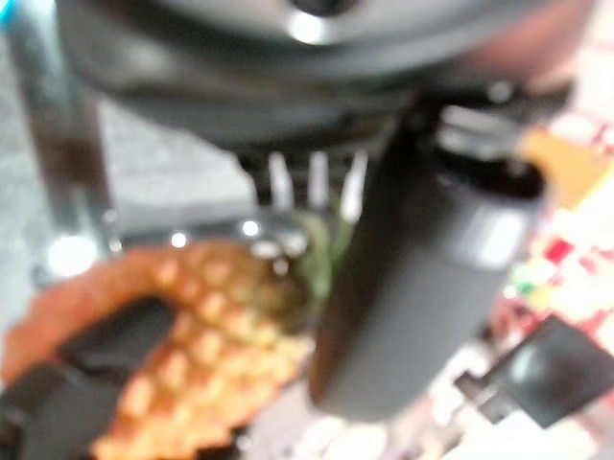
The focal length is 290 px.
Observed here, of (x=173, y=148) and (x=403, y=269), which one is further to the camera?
(x=173, y=148)

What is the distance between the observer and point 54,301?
111 millimetres

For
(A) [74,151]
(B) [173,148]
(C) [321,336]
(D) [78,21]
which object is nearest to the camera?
(D) [78,21]

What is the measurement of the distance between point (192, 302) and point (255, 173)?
0.197 feet

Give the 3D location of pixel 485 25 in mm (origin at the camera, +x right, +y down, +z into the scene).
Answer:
(31, -41, 55)

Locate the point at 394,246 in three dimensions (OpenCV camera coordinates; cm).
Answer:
(1.9, 0.1, 7.6)

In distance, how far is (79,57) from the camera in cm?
6.9

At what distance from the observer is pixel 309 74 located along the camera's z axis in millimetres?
62

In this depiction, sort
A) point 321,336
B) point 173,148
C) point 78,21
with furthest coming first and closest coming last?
1. point 173,148
2. point 321,336
3. point 78,21

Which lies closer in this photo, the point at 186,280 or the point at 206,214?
the point at 186,280

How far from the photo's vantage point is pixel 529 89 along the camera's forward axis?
0.069 m

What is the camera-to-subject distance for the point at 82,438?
0.077m

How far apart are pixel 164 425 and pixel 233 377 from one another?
2.8 centimetres

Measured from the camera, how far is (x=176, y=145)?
483 mm

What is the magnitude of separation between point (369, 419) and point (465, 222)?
0.092m

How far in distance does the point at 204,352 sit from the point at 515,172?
0.397 feet

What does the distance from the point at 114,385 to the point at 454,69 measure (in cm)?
11.6

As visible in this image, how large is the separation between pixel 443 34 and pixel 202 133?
63 mm

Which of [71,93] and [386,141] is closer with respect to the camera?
[386,141]

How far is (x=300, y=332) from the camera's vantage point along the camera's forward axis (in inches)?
5.31

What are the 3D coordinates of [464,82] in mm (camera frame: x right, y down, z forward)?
(32, -36, 66)

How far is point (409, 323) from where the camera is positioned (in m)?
0.084

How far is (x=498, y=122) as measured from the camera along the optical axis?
2.73 inches
